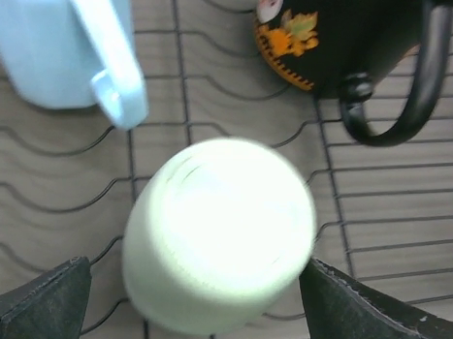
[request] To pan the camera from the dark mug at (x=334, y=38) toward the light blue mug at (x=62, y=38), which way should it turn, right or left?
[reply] left
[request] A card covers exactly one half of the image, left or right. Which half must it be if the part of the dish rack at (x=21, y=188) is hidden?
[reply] left
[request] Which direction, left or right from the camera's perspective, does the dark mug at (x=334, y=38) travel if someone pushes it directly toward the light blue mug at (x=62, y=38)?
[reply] left
